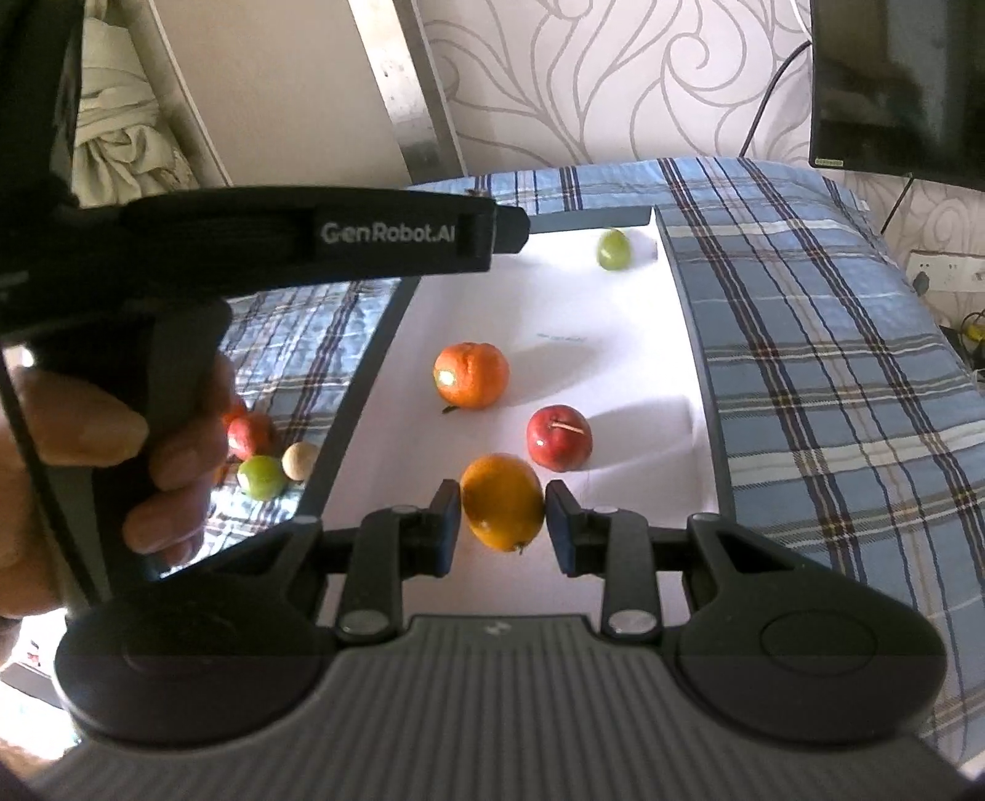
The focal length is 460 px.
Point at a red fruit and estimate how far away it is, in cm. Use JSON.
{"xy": [559, 435], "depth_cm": 19.3}
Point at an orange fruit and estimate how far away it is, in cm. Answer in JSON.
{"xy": [500, 488], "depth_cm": 12.7}
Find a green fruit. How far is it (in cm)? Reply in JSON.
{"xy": [261, 477], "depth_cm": 23.4}
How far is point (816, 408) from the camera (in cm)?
20.1
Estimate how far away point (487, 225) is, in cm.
11.3
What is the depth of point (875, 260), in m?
0.261
